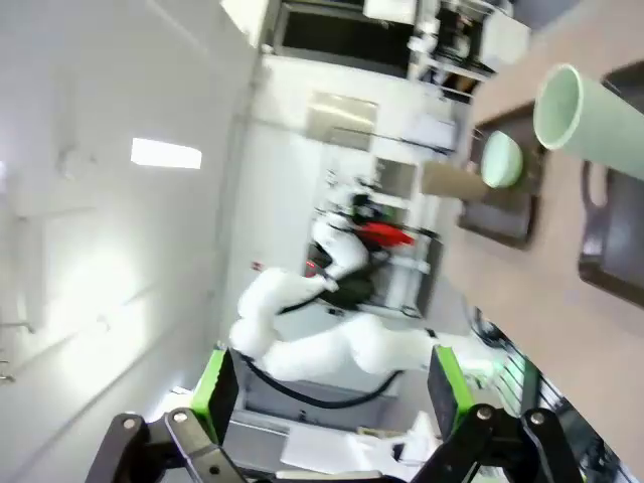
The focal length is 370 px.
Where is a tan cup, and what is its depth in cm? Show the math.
Pixel: (444, 180)
Endpoints: (453, 197), (458, 168)
Size in the image = √((458 − 453)² + (197 − 168)²) = 29 px
True size ≈ 7.0 cm
Distance = focal length × true size ÷ size in the image = 370 × 7.0 ÷ 29 = 89.3 cm
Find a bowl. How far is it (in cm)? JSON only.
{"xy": [501, 163], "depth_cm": 65.1}
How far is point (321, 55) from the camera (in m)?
4.443
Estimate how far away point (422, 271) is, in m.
4.867
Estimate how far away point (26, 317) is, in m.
1.276
